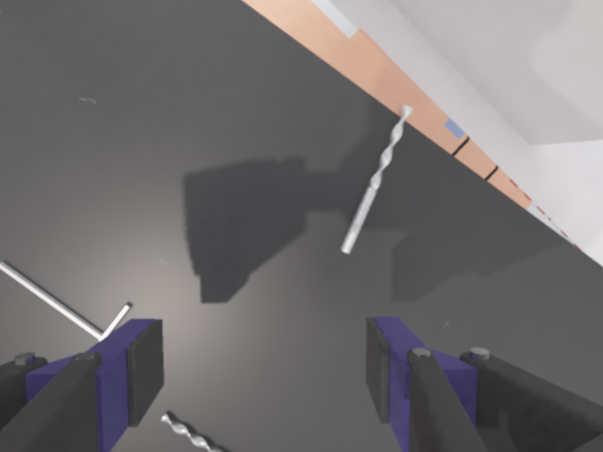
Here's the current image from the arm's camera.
Looking through the camera, the hex key at <64, 308> is about 19 cm away.
Looking through the camera, the surface at <323, 187> is about 19 cm away.
Looking through the camera, the surface at <570, 233> is about 98 cm away.
Looking through the camera, the surface at <99, 237> is about 19 cm away.
Looking through the camera, the surface at <33, 124> is about 19 cm away.
Looking through the camera, the surface at <583, 169> is about 97 cm away.
